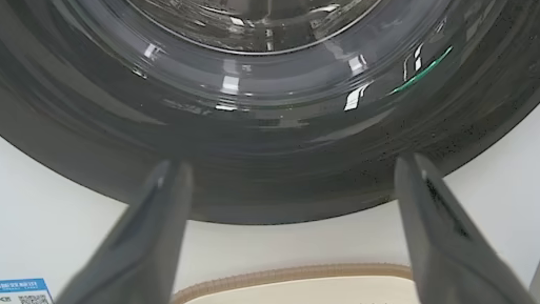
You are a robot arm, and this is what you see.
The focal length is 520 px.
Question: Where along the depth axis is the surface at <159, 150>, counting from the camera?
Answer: 38.8 cm.

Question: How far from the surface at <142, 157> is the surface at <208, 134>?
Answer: About 5.0 cm.

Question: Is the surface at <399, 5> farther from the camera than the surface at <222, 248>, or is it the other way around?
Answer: The surface at <222, 248>, by depth.

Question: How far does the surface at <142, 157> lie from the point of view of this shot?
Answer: Somewhere near 38.8 cm.

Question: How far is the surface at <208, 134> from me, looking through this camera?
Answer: The camera is 39.4 cm from the surface at <208, 134>.

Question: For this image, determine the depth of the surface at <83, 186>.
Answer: The camera is 43.8 cm from the surface at <83, 186>.

